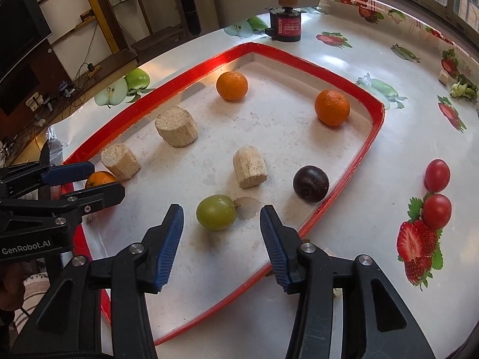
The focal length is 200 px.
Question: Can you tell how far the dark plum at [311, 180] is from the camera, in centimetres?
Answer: Around 13 cm

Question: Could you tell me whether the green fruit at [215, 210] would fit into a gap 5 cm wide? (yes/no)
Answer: Yes

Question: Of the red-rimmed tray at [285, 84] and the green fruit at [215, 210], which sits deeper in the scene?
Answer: The red-rimmed tray

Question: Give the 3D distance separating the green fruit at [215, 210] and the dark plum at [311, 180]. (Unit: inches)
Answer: Around 3 in

